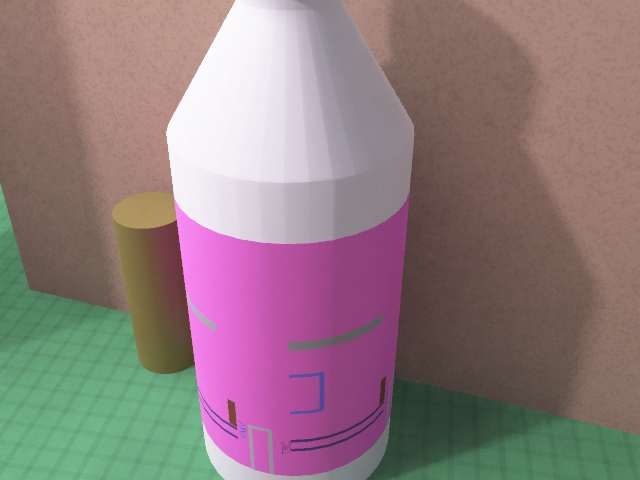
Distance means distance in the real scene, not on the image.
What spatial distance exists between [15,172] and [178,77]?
0.325 feet

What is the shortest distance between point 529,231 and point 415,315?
5.7cm

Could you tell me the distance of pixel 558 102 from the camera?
20.4 cm

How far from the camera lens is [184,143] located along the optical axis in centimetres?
17.7

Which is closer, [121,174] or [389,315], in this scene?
[389,315]

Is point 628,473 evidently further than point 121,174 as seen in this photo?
No

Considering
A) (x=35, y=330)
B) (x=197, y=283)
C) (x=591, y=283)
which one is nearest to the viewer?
(x=197, y=283)

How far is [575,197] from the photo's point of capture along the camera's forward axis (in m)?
0.22

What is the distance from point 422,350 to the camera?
27.1cm

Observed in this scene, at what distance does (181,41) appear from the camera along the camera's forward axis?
23.5 centimetres

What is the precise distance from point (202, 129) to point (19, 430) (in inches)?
6.10

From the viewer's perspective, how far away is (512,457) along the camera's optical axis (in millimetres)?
249

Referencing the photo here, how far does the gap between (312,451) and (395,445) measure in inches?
1.86

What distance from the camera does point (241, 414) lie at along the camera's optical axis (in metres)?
0.21

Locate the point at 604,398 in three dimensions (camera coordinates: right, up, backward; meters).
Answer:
(0.105, -0.059, -0.254)

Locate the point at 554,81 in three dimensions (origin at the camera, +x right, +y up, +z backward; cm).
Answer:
(6.9, 4.6, -20.2)

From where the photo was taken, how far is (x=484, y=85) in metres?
0.21

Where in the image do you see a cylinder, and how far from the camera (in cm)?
(154, 281), 25.8 cm
